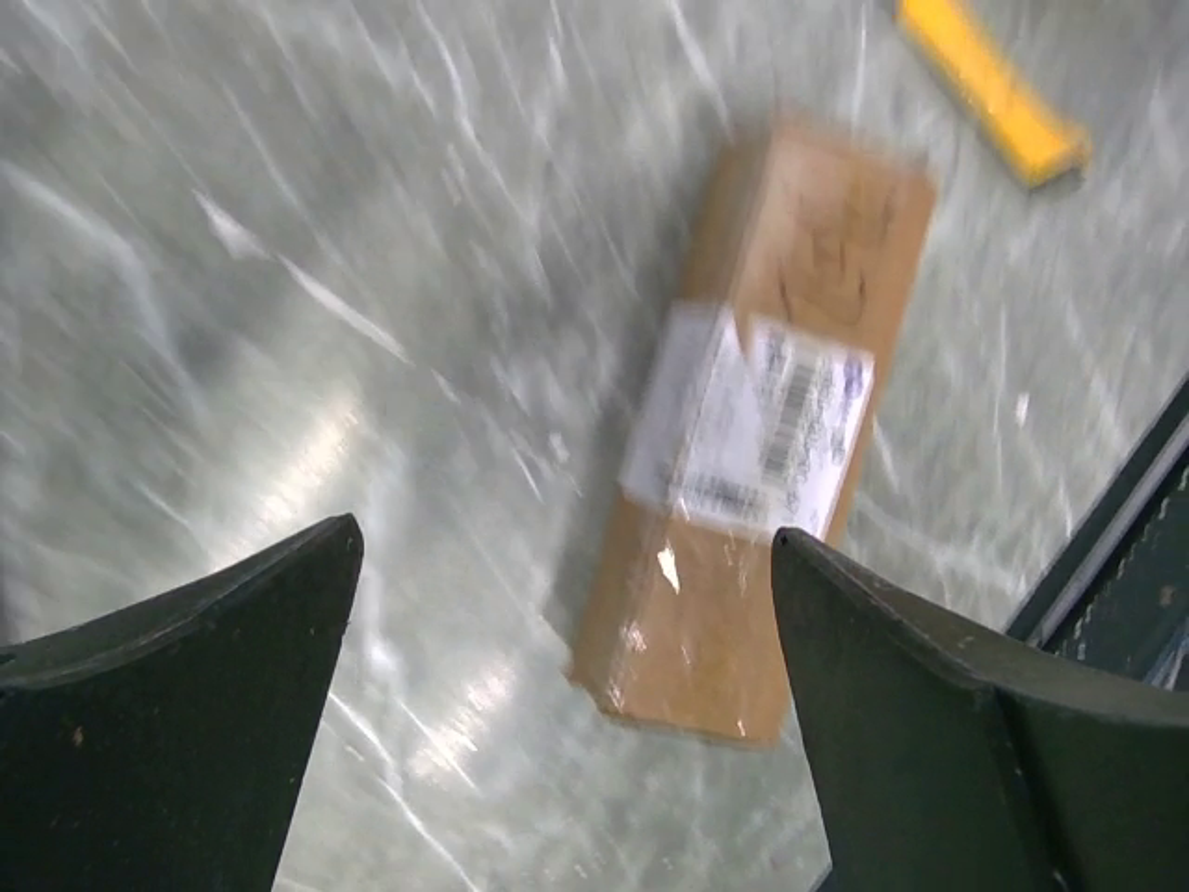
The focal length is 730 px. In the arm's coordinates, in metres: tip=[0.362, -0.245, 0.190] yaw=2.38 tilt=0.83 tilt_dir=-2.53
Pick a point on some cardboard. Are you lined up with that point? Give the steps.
Cardboard: pixel (810, 231)
Spot straight below the gripper: (498, 461)
Gap right in the picture ≈ 0.109 m
Gap up in the picture ≈ 0.090 m
Picture right, in the arm's axes = (cos(yaw), sin(yaw)) = (cos(2.38), sin(2.38)) = (-0.724, 0.690)
Picture up, in the arm's axes = (-sin(yaw), cos(yaw)) = (-0.690, -0.724)
Move = gap right × picture right + gap up × picture up = 0.109 × (-0.724, 0.690) + 0.090 × (-0.690, -0.724) = (-0.141, 0.010) m
Goal = tip + move = (0.362, -0.245) + (-0.141, 0.010) = (0.221, -0.235) m
Distance to move = √((-0.141)² + 0.010²) = 0.141 m
Lined up (within 0.02 m)? 0.141 ≥ 0.02, so no
